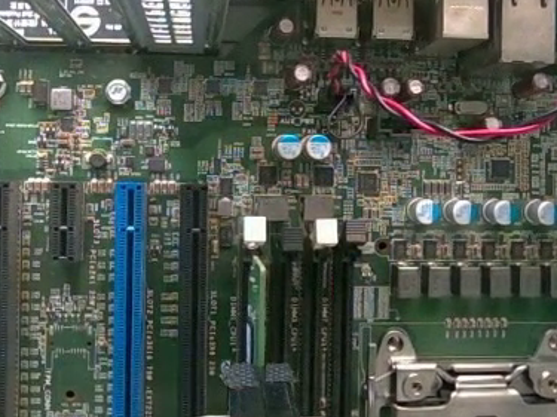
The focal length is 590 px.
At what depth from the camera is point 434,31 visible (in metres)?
0.180

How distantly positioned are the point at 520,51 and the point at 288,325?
11.2 cm

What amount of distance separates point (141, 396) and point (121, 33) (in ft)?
0.390

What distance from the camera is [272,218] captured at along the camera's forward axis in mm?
194

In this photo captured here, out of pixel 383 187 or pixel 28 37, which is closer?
pixel 28 37

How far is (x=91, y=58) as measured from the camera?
187 mm

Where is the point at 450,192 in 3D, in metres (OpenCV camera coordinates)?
(0.059, -0.006, 0.207)

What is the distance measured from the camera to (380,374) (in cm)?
20.5

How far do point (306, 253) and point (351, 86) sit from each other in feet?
0.189

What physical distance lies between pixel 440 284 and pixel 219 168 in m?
0.084

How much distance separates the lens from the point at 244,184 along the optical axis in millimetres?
197

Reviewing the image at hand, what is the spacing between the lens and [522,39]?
17.6 cm

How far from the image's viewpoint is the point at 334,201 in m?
0.201

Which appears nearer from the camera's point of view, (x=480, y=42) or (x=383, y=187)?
(x=480, y=42)

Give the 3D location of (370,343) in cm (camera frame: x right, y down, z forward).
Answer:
(3.1, 4.5, 20.5)

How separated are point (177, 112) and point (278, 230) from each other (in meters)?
0.052

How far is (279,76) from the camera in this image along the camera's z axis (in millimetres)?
196

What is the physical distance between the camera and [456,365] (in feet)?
0.676

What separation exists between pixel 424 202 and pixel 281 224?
48mm

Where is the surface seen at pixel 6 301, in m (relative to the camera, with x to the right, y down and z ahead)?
(-0.086, 0.030, 0.181)
